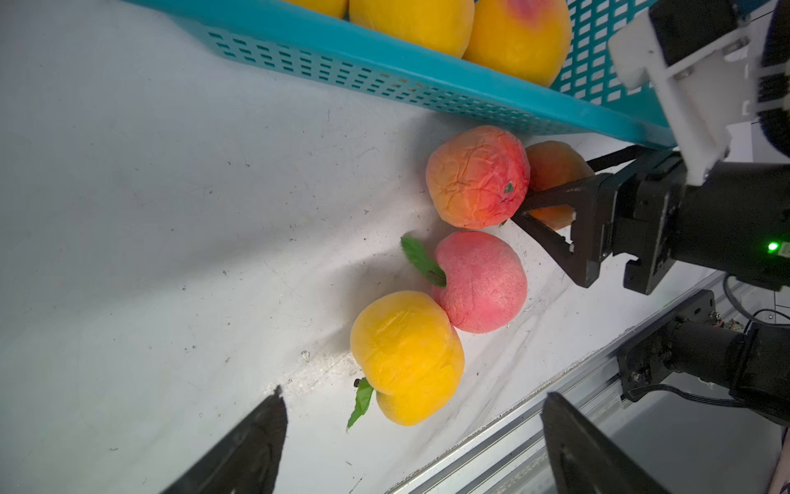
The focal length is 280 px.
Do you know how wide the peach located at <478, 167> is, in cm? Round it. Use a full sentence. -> Width-wise, the peach located at <478, 167> comes in at 7 cm.
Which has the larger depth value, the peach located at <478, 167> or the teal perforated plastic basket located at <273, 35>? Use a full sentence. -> Of the two, the peach located at <478, 167> and the teal perforated plastic basket located at <273, 35>, the farther is the peach.
